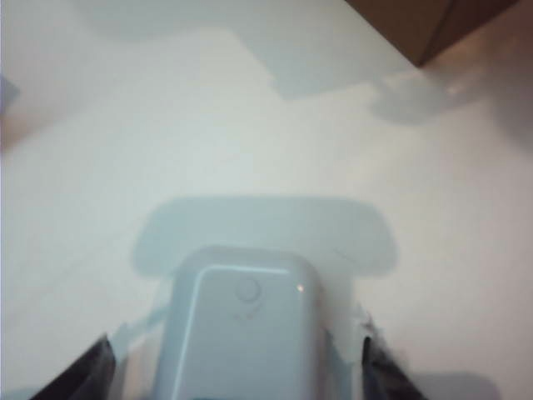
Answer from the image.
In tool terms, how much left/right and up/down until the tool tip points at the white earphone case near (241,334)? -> Right 0.1 centimetres, up 0.3 centimetres.
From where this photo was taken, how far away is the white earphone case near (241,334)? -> 9.6 centimetres.
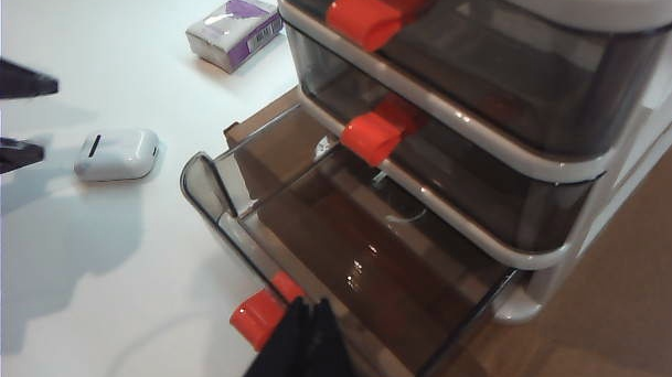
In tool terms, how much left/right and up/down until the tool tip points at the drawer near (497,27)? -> Right 4.0 centimetres, up 4.0 centimetres.
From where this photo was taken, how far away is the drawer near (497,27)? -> 11.7 centimetres.
